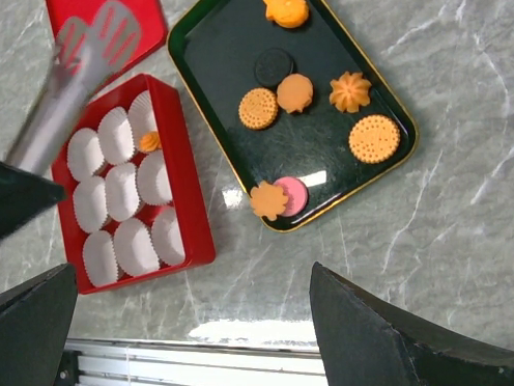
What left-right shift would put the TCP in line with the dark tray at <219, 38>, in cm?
For the dark tray: 2.1 centimeters right.

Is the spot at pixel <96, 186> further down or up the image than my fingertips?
The spot at pixel <96, 186> is further up in the image.

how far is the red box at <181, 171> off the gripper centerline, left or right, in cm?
2.5 centimeters left, approximately.

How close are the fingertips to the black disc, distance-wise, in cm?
approx 39.1 centimeters

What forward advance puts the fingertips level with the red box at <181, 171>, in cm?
28.8 centimeters along the approach axis.

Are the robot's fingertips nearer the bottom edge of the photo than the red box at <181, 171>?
Yes.

